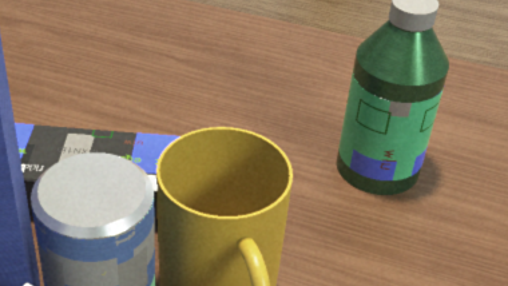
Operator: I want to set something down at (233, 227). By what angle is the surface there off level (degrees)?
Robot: 90
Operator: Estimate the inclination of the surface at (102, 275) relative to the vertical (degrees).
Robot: 0
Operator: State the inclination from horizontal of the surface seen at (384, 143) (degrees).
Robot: 90
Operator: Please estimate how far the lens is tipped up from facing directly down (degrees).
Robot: 50
